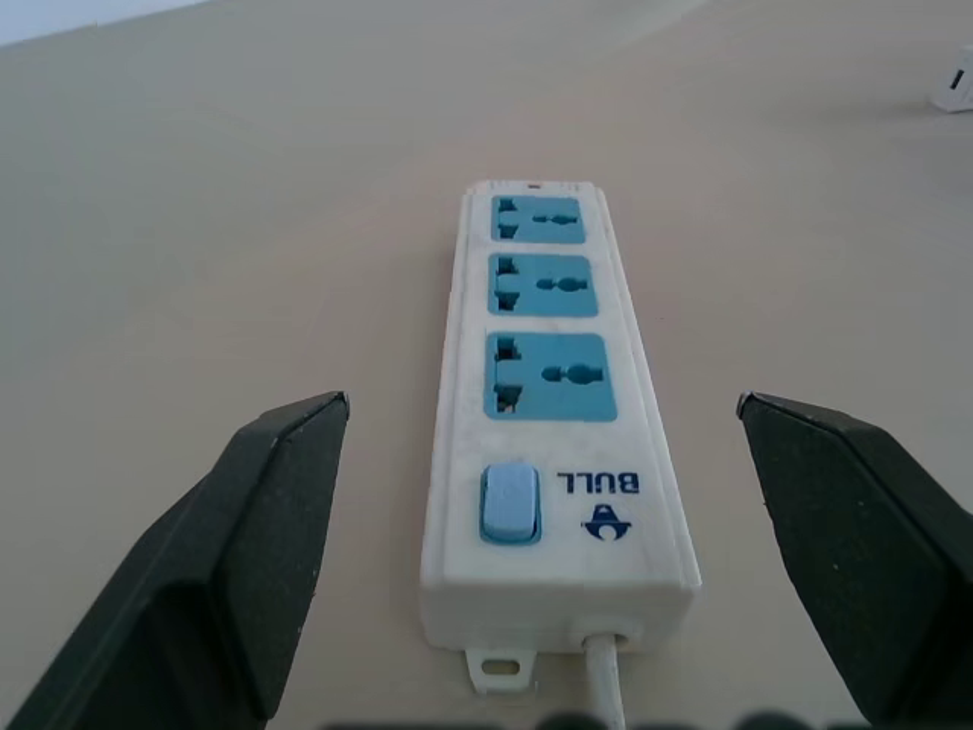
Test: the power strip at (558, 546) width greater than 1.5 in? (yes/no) yes
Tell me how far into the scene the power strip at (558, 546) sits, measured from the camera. It's 0.119 m away.
